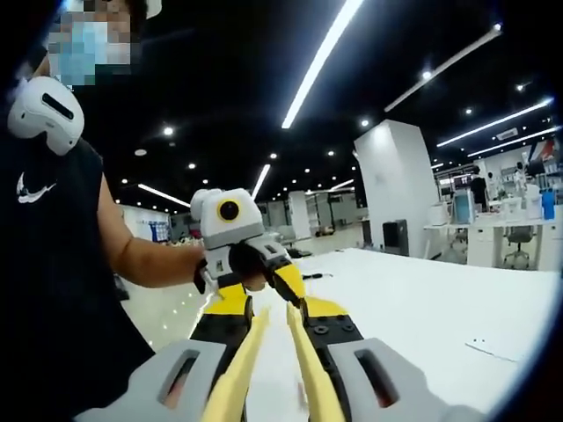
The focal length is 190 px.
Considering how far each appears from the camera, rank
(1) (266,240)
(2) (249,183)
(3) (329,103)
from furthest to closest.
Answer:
(2) (249,183), (3) (329,103), (1) (266,240)

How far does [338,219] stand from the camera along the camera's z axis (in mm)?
5809

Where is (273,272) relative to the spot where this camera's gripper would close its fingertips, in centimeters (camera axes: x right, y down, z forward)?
(-1.6, -0.3, 4.1)

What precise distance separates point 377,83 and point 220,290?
2.84 metres

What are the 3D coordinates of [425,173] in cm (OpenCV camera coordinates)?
(258.4, -73.8, 244.4)

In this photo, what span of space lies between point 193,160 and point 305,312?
4.10 meters

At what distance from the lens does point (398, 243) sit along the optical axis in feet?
7.79

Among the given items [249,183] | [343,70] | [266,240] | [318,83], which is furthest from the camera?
[249,183]

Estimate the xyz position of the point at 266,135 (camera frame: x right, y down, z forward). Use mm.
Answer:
(-198, -1446, 3148)

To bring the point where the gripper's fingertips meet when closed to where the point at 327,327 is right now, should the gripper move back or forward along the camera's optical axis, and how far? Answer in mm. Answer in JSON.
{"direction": "back", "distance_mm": 58}

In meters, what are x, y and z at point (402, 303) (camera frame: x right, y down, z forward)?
(0.514, 0.364, 0.578)

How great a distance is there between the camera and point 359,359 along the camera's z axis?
0.161 feet

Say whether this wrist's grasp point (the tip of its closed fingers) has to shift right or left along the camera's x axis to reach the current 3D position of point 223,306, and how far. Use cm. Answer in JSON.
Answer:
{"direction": "left", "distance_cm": 4.0}

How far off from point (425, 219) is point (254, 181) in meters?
4.36

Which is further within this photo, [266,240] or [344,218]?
[344,218]

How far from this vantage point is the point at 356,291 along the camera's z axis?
0.83 meters

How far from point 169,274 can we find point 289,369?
0.41 meters

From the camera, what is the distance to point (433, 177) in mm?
2494

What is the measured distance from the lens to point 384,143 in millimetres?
2561

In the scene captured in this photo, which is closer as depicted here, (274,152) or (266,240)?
(266,240)

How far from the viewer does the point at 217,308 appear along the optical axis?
0.09 meters

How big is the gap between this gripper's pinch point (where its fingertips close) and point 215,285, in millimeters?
106

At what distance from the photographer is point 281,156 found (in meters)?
4.03

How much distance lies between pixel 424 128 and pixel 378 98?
5.784ft

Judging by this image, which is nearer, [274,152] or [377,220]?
[377,220]

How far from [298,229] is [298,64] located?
4949 millimetres

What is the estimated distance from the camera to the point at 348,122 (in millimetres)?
2855
